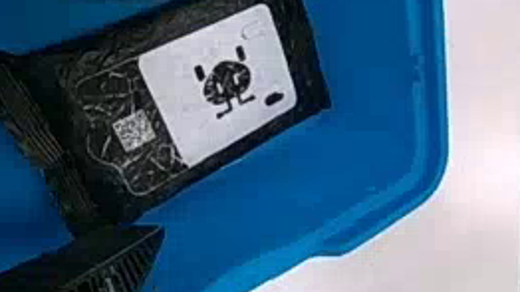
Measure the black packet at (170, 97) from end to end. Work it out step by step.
Real size ~ 13.9 cm
Endpoints: (22, 151), (313, 47)
Size in pixels = sqrt((313 - 22)**2 + (151 - 47)**2) = 309 px
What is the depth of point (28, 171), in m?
0.177
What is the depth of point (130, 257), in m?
0.139
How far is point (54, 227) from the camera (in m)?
0.187
